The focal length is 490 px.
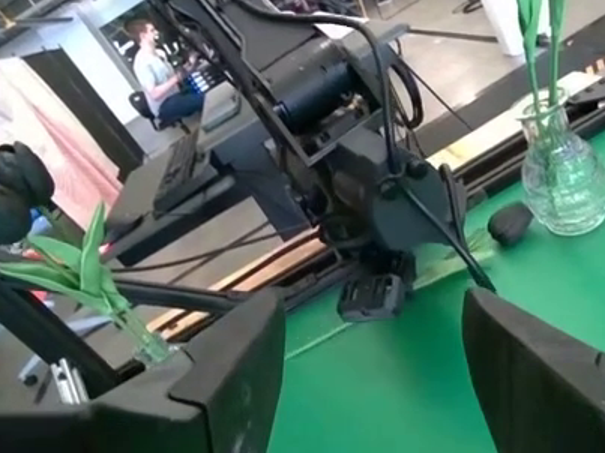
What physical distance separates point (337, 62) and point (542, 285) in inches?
10.56

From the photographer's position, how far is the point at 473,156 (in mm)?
651

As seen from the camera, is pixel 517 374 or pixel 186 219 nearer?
pixel 517 374

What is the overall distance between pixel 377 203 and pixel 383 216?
0.01 m

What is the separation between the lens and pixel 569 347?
0.238 feet

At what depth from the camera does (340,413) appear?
43.3 centimetres

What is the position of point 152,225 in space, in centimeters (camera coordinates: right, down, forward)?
(-29.2, -0.1, 96.8)

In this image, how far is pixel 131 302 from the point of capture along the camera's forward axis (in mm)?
559

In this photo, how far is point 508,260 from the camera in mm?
470

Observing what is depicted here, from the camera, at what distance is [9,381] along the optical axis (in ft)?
10.03

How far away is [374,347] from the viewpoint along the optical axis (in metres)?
0.48

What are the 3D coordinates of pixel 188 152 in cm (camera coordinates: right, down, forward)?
(-26.8, -17.6, 116.8)

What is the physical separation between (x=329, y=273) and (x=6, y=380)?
3.24m

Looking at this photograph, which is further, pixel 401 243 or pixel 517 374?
pixel 401 243

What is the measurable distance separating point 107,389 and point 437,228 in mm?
471

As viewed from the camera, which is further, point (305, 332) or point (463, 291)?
point (305, 332)

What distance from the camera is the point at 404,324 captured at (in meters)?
0.48

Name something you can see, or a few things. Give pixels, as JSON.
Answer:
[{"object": "person", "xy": [162, 65]}, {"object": "pink cloth", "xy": [32, 105]}]
